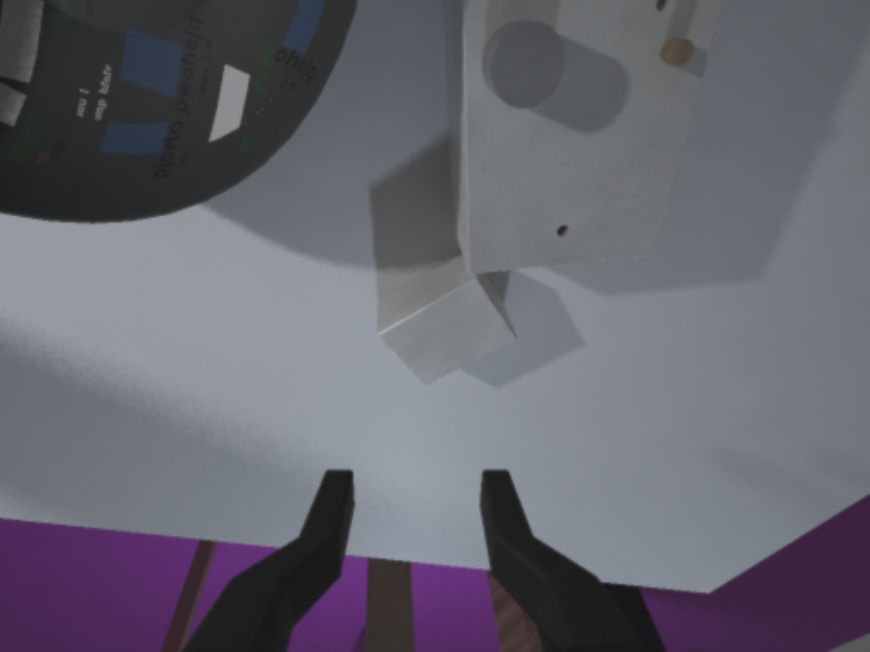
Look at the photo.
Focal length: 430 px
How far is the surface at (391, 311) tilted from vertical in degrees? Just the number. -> 0
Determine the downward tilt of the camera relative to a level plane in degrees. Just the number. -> 53
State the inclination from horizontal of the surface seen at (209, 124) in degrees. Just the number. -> 48
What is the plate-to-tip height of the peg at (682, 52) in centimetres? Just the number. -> 0.8
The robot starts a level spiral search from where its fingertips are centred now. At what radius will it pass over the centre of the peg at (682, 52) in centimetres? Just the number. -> 16.1
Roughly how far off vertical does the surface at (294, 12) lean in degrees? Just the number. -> 47
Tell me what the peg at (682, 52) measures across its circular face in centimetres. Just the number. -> 0.8
